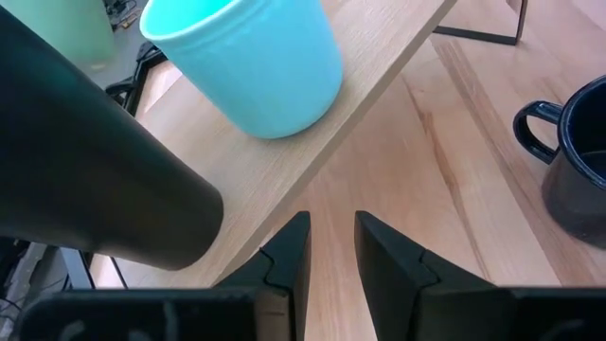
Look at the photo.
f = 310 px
<question>Does the cyan mug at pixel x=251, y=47 fail to be nearer the lens than the thin dark bracket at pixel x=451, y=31?</question>
<answer>No</answer>
<question>Which way, left or right, should the view swing so the shot moves off the cyan mug and onto the thin dark bracket?</question>
<answer>Right</answer>
<question>Would the camera flash's light be weaker by the time it reached the cyan mug than at the thin dark bracket?</question>
<answer>No</answer>
<question>Which way, right or left, should a helper shove the black cup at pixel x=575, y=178, as seen by the camera, so the gap between it and the gripper grows?</question>
<answer>Right</answer>
<question>If this photo were flipped left-to-right, would the cyan mug be to the right or left of the black cup?</question>
<answer>Right</answer>
<question>When the thin dark bracket is dragged toward the photo's centre, which side of it leads, left or right?</question>
<answer>Left</answer>
